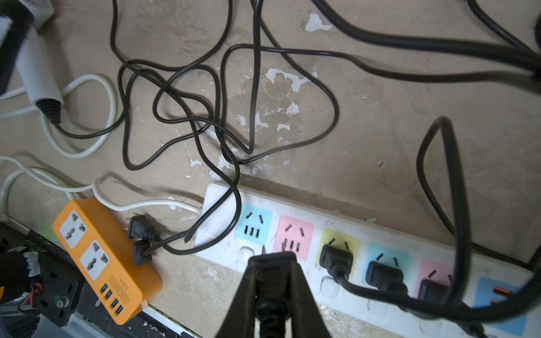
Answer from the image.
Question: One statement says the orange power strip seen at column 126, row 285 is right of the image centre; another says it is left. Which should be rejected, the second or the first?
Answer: the first

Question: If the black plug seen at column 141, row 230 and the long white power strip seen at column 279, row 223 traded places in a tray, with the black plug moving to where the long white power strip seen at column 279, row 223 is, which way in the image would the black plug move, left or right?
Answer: right

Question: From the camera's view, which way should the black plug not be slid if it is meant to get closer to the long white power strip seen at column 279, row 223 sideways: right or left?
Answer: left

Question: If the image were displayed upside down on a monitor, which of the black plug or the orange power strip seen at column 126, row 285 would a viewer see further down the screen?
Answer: the black plug

